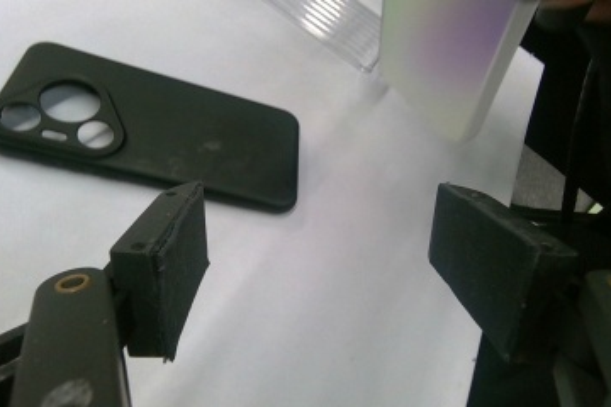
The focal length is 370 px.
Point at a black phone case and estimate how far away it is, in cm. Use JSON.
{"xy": [196, 133], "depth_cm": 21.4}
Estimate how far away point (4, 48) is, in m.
0.21
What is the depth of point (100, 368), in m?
0.05
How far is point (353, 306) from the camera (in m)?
0.21
